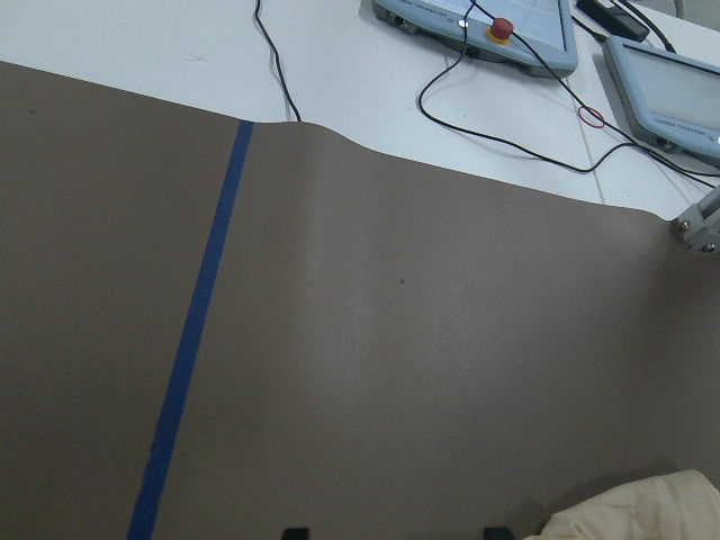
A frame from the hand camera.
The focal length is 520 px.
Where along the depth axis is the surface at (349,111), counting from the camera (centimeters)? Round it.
59 centimeters
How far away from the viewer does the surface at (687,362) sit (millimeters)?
371 millimeters
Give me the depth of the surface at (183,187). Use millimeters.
338 millimeters
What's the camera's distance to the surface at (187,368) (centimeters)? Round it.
27 centimeters
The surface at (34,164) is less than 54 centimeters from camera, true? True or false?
True
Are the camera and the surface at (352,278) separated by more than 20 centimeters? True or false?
True
